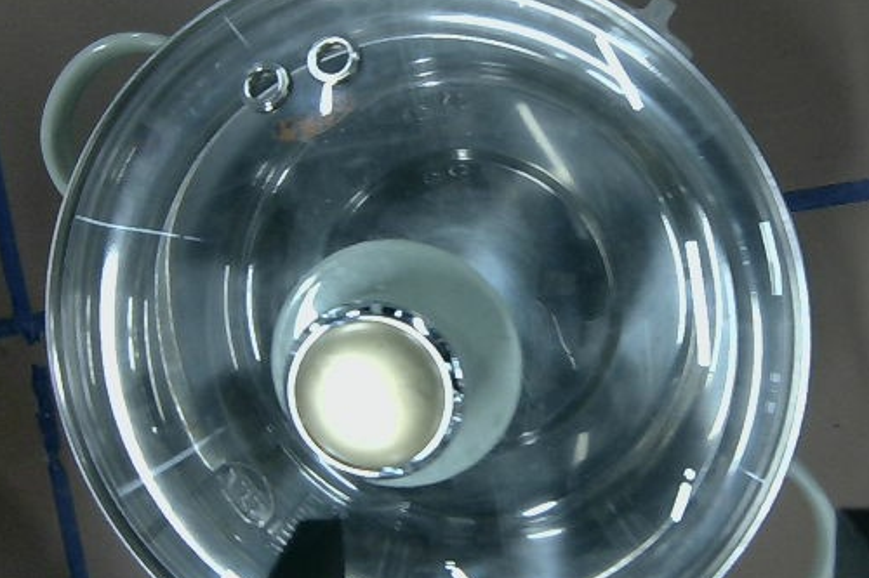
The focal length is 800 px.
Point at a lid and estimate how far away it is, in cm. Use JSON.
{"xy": [424, 195], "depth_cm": 33.7}
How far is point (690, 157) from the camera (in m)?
0.254
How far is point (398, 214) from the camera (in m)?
0.338
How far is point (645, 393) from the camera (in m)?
0.313
